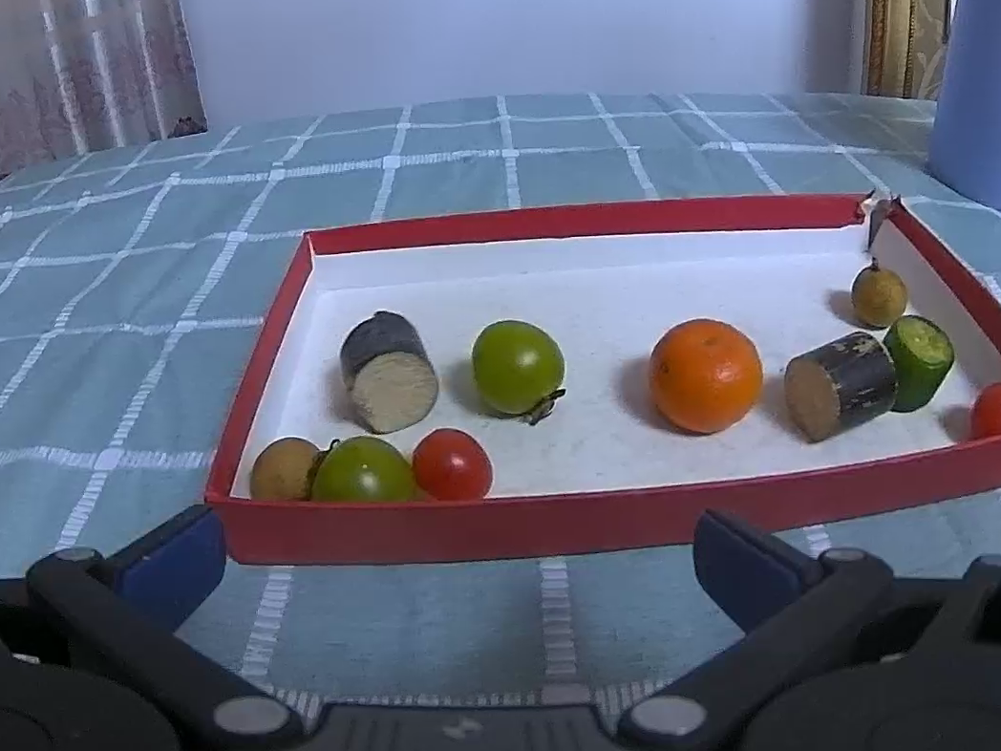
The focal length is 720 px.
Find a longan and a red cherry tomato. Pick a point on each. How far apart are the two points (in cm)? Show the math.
Longan: pixel (287, 466), depth ≈ 22.7 cm
Red cherry tomato: pixel (449, 462), depth ≈ 22.4 cm
Difference across the image ≈ 5.3 cm
Depth difference = 22.7 - 22.4 = 0.3 cm
Straight-line distance = √(difference across the image² + depth difference²) = √(5.3² + 0.3²) = 5.3 cm
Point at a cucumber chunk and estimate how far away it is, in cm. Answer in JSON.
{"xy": [921, 365], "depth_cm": 23.7}
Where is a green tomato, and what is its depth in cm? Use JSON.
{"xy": [366, 471], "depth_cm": 21.3}
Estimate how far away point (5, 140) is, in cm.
87.4
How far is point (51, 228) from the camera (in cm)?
49.7
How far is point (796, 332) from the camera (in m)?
0.30
